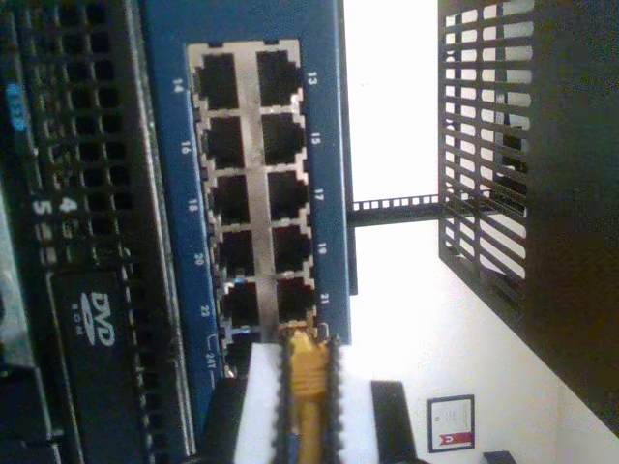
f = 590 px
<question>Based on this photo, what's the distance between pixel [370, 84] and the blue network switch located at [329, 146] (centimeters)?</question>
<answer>283.9 centimeters</answer>
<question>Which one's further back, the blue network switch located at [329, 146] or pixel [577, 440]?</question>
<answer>pixel [577, 440]</answer>
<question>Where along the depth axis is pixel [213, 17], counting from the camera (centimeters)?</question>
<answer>13.2 centimeters</answer>
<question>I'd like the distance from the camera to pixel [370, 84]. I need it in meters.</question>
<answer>2.883 meters</answer>
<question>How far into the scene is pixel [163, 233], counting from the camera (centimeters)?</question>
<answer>13.6 centimeters</answer>
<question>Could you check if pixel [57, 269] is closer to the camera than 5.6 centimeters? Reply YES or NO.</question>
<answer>NO</answer>
